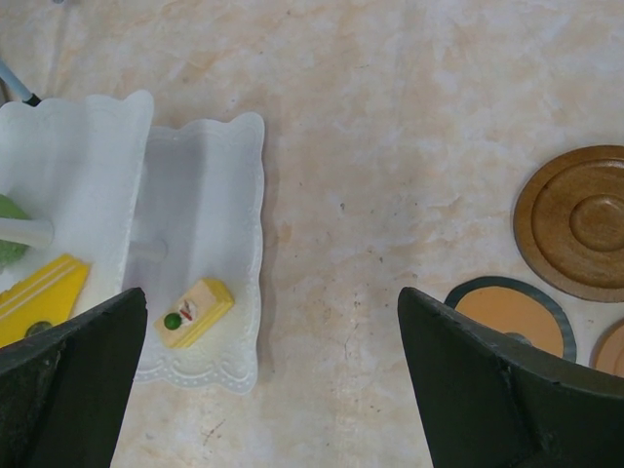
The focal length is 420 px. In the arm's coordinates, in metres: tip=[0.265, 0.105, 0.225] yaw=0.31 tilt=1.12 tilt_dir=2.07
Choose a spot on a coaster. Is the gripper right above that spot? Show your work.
Coaster: pixel (605, 209)
Spot straight below the gripper: (369, 315)
Gap right in the picture ≈ 0.170 m
Gap up in the picture ≈ 0.071 m
Picture right, in the arm's axes = (cos(yaw), sin(yaw)) = (cos(0.31), sin(0.31)) = (0.952, 0.305)
Picture up, in the arm's axes = (-sin(yaw), cos(yaw)) = (-0.305, 0.952)
Move = gap right * picture right + gap up * picture up = 0.170 * (0.952, 0.305) + 0.071 * (-0.305, 0.952) = (0.140, 0.119) m
Target = tip + move = (0.265, 0.105) + (0.140, 0.119) = (0.405, 0.224) m
Length of the move = sqrt(0.140^2 + 0.119^2) = 0.184 m
Lined up (within 0.02 m)? 0.184 >= 0.02, so no
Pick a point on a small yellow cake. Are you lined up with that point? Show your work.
Small yellow cake: pixel (204, 304)
Spot straight below the gripper: (369, 315)
Gap right in the picture ≈ -0.132 m
Gap up in the picture ≈ 0.009 m
Picture right, in the arm's axes = (cos(yaw), sin(yaw)) = (cos(0.31), sin(0.31)) = (0.952, 0.305)
Picture up, in the arm's axes = (-sin(yaw), cos(yaw)) = (-0.305, 0.952)
Move = gap right * picture right + gap up * picture up = -0.132 * (0.952, 0.305) + 0.009 * (-0.305, 0.952) = (-0.128, -0.032) m
Target = tip + move = (0.265, 0.105) + (-0.128, -0.032) = (0.137, 0.073) m
Length of the move = sqrt((-0.128)^2 + (-0.032)^2) = 0.132 m
Lined up (within 0.02 m)? 0.132 >= 0.02, so no
